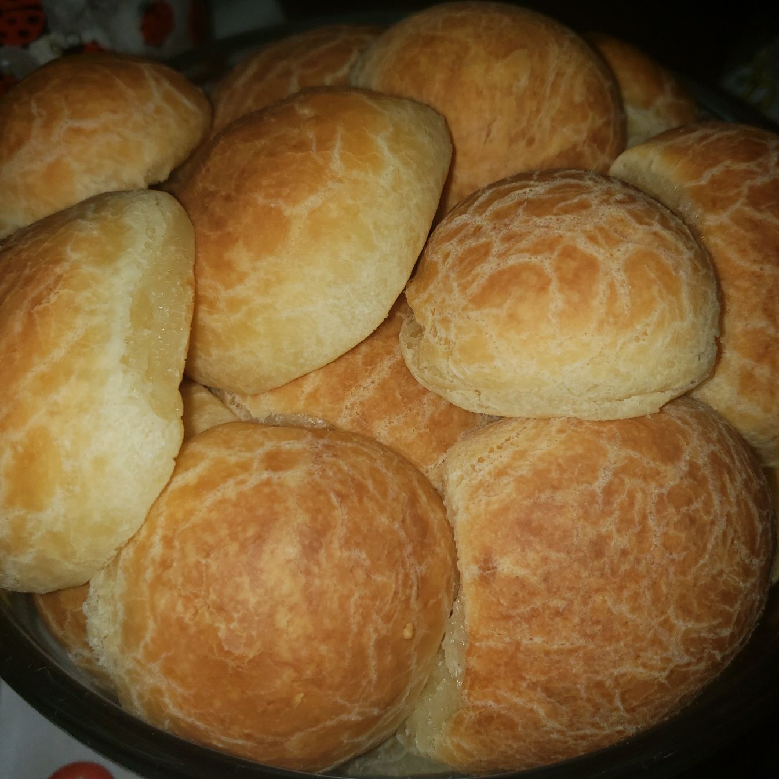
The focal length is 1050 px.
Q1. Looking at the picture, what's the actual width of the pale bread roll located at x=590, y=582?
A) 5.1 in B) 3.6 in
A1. B

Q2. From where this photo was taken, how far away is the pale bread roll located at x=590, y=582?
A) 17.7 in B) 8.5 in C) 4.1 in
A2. B

